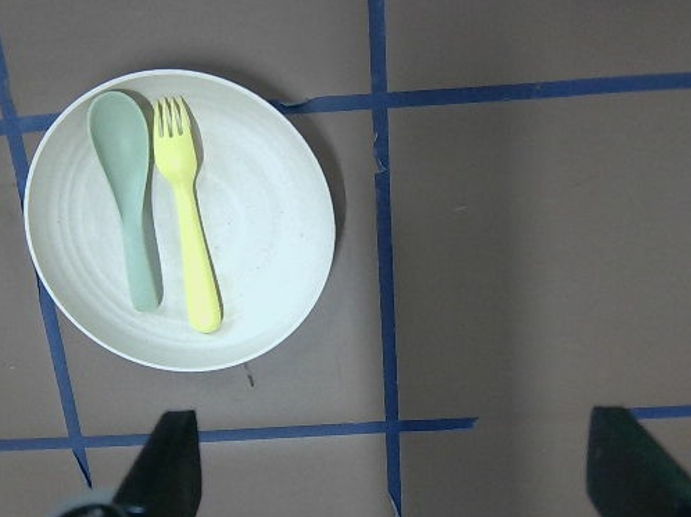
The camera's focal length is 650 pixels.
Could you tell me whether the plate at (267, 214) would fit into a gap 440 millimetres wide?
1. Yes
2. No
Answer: 1. Yes
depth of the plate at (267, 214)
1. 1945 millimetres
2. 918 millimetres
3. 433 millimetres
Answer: 3. 433 millimetres
